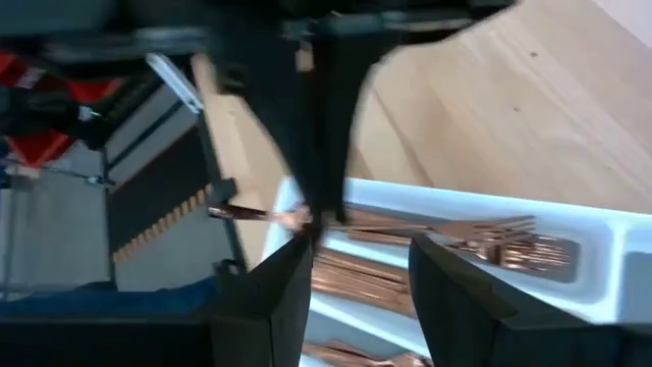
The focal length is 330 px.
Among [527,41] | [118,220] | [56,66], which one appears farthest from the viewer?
[118,220]

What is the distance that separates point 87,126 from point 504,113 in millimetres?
663

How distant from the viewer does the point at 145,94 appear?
1.893 feet

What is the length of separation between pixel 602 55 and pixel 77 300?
902 mm

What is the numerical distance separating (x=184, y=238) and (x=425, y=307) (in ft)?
5.571

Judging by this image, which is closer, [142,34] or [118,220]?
[142,34]

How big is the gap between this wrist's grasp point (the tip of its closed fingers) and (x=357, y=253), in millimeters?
206

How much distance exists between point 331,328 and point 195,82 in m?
0.425

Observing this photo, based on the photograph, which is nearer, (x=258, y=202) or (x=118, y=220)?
(x=258, y=202)

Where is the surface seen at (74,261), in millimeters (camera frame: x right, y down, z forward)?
(-1582, 479, 2056)

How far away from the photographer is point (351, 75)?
0.120 meters

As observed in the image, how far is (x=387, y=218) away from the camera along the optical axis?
0.312 metres

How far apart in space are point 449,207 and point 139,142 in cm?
214.3

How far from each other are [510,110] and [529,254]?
125mm

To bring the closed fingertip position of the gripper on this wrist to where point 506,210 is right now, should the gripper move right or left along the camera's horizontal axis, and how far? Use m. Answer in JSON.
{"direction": "right", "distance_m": 0.118}

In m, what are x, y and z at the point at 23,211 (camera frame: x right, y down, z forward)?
(-2.377, 0.206, 2.570)

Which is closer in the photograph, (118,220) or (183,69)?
(183,69)

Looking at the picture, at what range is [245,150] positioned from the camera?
43.7 cm

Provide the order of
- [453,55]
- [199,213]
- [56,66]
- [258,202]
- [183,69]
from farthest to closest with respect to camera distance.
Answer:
[199,213] → [183,69] → [258,202] → [453,55] → [56,66]

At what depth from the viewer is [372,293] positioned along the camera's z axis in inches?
11.83

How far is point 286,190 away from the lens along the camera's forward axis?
328 mm

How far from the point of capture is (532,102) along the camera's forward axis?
28.0cm

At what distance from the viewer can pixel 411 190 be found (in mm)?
264

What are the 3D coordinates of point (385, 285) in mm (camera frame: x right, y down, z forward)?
(53, 90, 295)

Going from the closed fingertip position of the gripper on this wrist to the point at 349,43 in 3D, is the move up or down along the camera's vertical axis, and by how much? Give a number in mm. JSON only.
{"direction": "up", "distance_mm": 67}

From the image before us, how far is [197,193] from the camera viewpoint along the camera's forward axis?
1632 millimetres

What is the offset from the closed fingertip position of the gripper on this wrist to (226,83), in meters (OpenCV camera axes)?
(-0.045, -0.054, 0.005)
